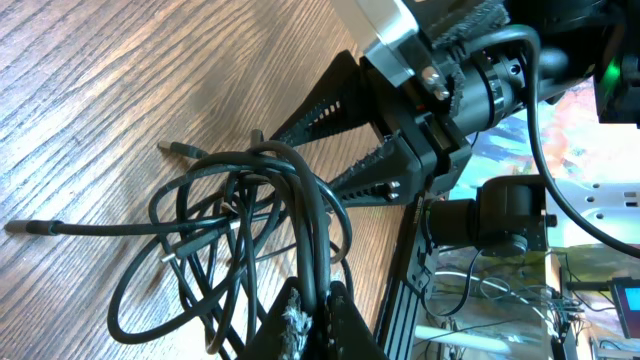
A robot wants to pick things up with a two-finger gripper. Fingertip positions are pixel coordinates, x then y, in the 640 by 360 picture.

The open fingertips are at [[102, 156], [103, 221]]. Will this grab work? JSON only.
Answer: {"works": false, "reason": "finger_hits_object"}

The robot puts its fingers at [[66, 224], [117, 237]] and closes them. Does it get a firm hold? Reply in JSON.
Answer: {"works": false, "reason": "slips"}

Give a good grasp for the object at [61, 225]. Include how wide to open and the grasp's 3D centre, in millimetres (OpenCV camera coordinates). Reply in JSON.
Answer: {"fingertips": [[91, 254], [94, 207]], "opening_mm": 27, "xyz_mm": [-131, 29, 185]}

